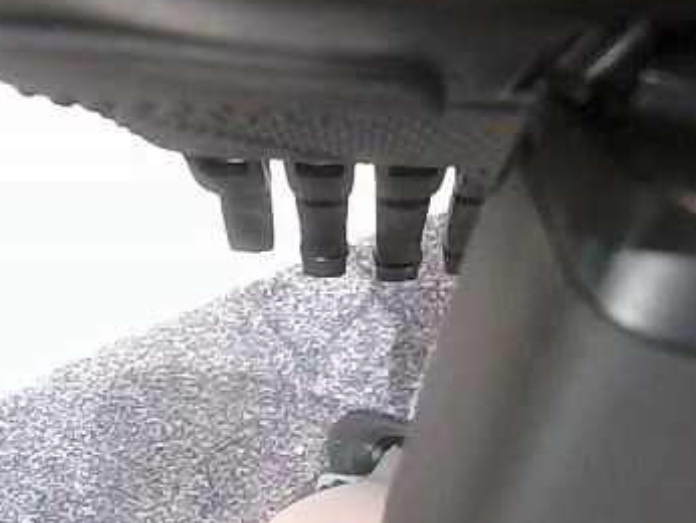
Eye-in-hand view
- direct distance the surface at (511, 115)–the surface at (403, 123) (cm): 1.4
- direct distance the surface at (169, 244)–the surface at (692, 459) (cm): 46.8
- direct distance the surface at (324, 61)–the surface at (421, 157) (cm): 2.3
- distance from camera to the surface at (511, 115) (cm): 8.1
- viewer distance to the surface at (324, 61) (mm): 80
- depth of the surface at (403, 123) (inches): 3.3
